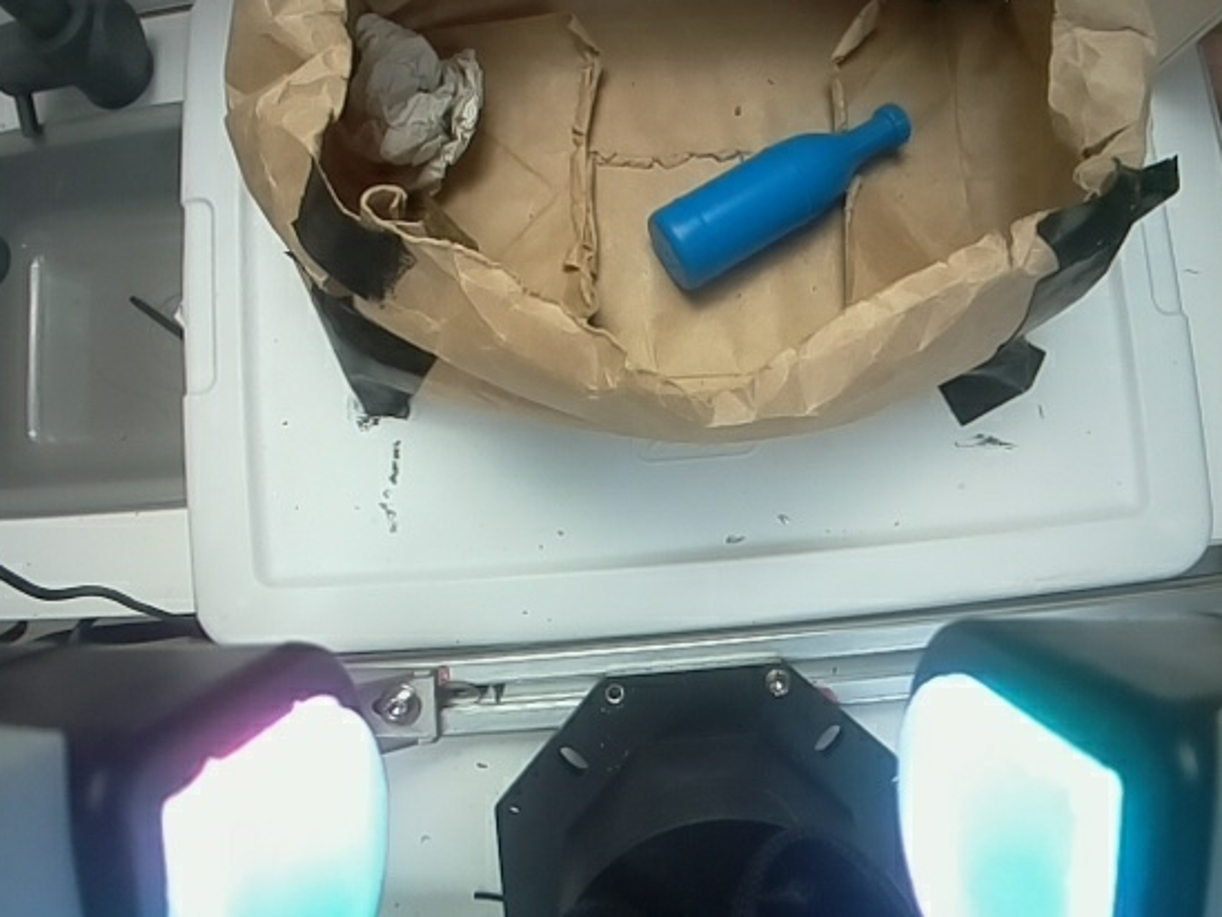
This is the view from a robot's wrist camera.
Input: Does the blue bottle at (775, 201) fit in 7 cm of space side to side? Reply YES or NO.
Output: YES
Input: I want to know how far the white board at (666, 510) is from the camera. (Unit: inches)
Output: Roughly 11.4 in.
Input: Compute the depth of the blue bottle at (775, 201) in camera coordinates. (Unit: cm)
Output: It's roughly 27.4 cm from the lens.
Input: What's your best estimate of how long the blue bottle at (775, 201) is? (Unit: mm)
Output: I'd put the blue bottle at (775, 201) at 114 mm.
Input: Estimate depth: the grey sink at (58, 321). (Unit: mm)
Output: Roughly 311 mm.
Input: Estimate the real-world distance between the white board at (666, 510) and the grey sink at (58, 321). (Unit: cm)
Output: ~27.9 cm
